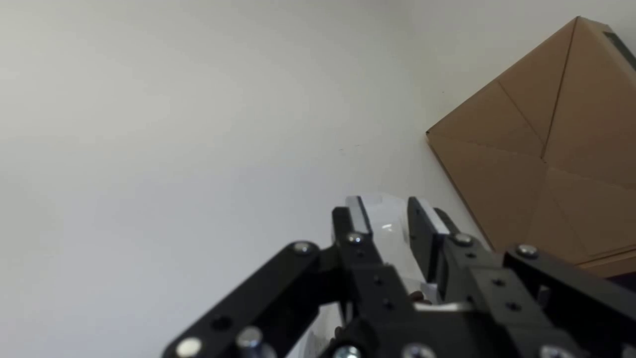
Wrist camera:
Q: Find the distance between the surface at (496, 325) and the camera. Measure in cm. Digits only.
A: 8
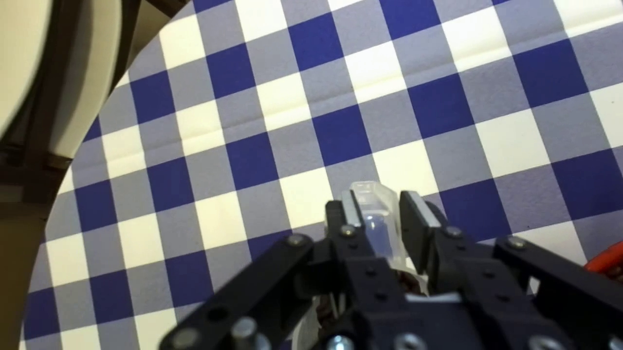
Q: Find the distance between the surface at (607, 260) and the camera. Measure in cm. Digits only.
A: 20
